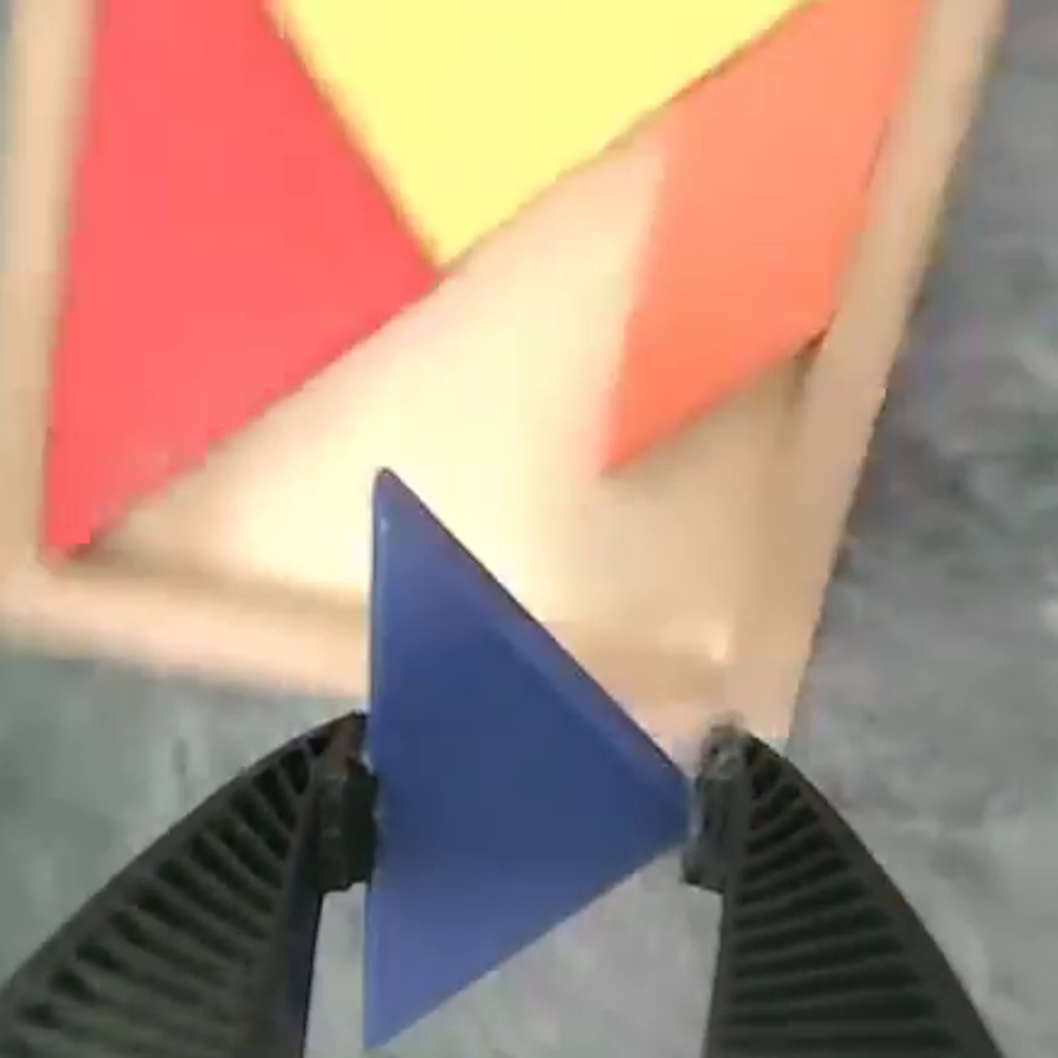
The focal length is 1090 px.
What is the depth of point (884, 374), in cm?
14.6
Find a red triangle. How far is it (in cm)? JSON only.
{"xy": [239, 243], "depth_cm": 14.7}
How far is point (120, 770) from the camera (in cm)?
17.9
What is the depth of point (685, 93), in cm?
14.0
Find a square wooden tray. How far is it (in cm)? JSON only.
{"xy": [680, 569], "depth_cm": 16.3}
